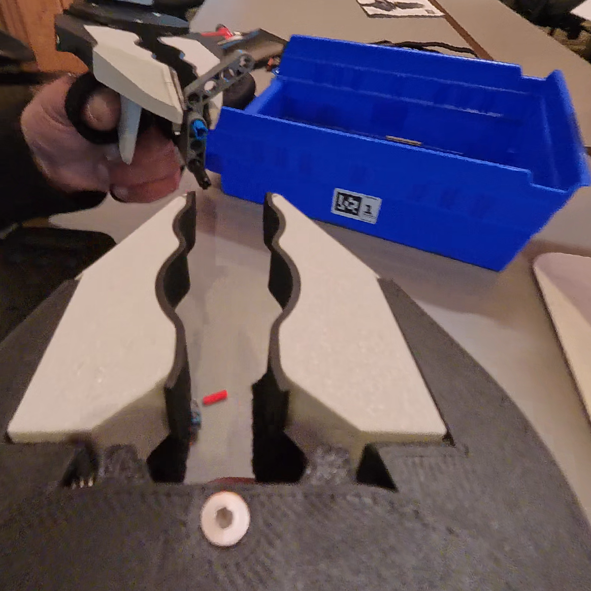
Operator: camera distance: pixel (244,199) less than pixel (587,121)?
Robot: yes
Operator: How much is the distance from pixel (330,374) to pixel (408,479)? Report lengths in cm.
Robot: 1.9
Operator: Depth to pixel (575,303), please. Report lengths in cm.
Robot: 36.3
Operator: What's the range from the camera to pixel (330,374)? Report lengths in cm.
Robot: 7.7
